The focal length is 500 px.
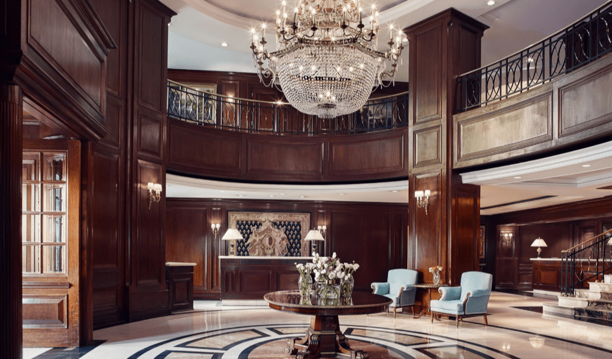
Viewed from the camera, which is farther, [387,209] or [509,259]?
[509,259]

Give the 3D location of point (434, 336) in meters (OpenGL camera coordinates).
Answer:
(1.88, -2.30, -7.32)

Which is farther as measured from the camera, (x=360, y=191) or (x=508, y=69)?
(x=360, y=191)

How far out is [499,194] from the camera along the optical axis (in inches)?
480

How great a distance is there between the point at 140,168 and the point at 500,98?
20.5 feet

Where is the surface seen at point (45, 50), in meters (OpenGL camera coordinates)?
(-2.00, 0.99, -3.84)

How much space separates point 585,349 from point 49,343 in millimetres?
6781

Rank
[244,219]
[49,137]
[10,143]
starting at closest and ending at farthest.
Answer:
[10,143]
[49,137]
[244,219]

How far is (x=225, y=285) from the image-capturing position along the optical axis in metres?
11.8

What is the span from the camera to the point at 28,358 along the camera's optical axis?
18.0 ft

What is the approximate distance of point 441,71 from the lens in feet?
31.4

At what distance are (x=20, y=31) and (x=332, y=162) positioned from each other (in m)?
8.49

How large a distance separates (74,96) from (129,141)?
3903 millimetres

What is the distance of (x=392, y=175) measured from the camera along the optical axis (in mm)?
10633

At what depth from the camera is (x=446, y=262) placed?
911 cm

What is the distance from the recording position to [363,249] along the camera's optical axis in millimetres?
14273

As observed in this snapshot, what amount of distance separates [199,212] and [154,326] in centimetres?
575

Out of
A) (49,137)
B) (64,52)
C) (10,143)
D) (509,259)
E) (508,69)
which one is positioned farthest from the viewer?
(509,259)

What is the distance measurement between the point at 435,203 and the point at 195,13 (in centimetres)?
597

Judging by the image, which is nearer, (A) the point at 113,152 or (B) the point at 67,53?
(B) the point at 67,53

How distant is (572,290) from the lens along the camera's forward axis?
36.3 feet

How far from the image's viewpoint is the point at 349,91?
706 cm

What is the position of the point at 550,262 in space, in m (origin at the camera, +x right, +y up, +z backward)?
(7.54, -2.57, -15.41)
